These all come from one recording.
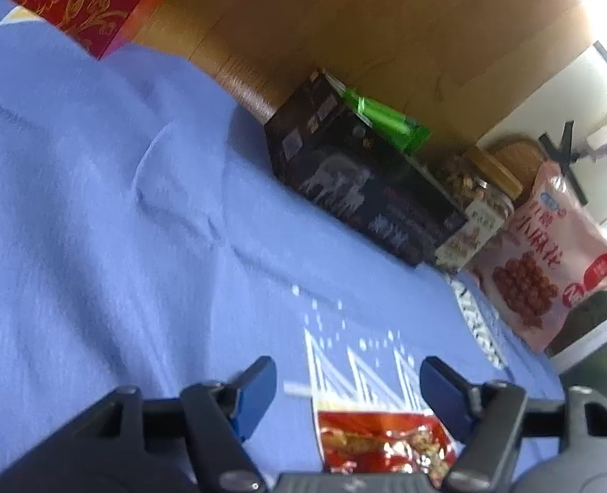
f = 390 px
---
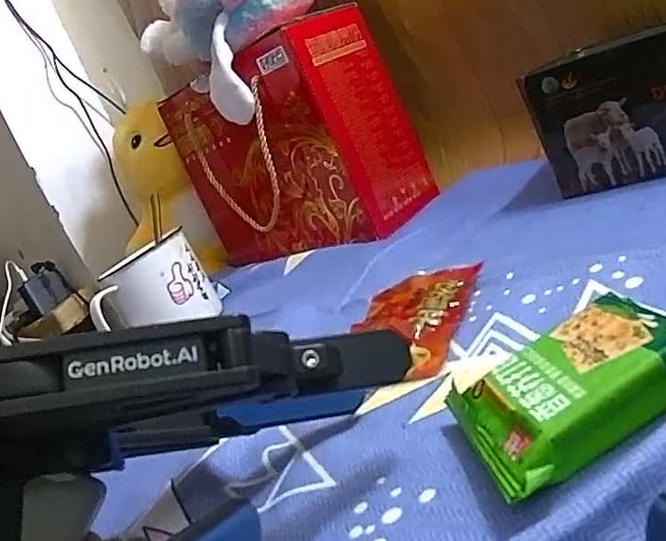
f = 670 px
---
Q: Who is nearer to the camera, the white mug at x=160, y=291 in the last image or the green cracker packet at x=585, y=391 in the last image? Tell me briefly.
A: The green cracker packet, by the look of it.
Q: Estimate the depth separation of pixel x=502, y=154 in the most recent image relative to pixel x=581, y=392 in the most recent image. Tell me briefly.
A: Close to 0.41 m.
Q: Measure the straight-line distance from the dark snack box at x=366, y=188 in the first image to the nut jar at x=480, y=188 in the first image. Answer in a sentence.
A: I get 0.18 m.
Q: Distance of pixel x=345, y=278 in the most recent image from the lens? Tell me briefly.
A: Looks like 0.46 m.
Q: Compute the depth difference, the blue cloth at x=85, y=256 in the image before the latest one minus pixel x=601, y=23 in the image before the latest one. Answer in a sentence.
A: My estimate is -0.22 m.
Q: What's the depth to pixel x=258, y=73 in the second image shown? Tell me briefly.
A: About 0.54 m from the camera.
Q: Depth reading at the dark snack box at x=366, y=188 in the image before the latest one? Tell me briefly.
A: 0.33 m or so.
